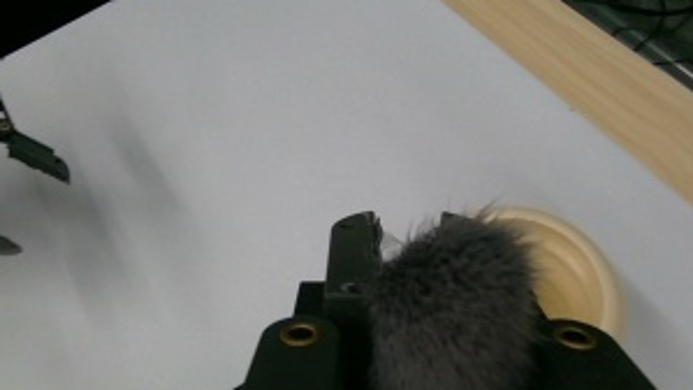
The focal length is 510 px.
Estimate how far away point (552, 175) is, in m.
0.372
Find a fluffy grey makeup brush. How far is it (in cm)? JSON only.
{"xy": [453, 309], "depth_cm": 7.0}
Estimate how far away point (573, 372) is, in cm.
6.5
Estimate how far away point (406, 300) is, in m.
0.074
